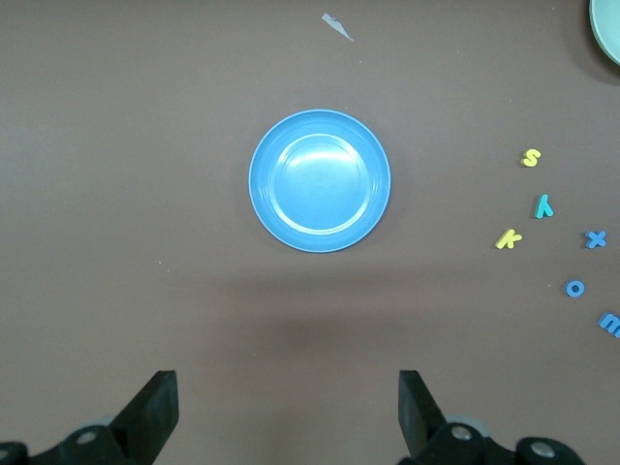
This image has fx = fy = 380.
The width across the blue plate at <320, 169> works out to 196 millimetres.
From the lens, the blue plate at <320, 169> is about 536 millimetres away.
